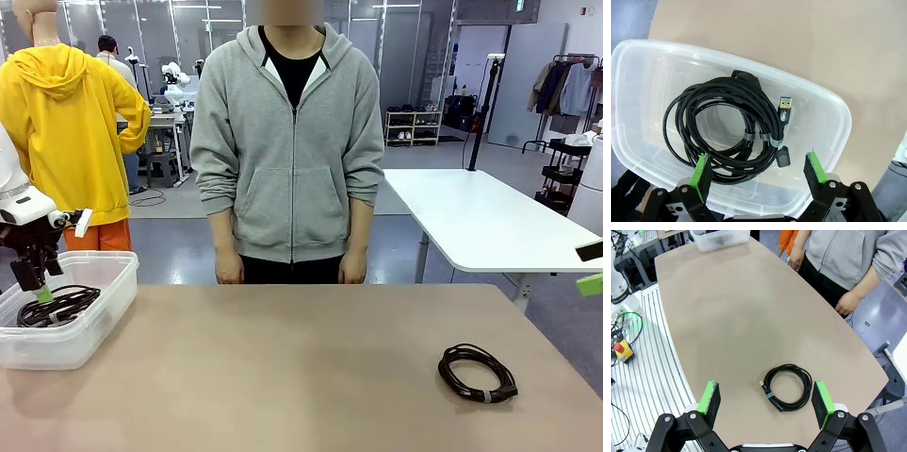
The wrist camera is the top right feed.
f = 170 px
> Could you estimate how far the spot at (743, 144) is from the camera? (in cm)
That's 27.5 cm.
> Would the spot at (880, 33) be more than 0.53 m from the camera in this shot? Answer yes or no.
No
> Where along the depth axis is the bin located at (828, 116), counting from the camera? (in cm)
Maybe 28.5 cm.
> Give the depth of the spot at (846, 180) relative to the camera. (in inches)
The spot at (846, 180) sits about 12.8 in away.
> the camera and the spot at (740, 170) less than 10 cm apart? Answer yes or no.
No
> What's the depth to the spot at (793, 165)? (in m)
That's 0.319 m.
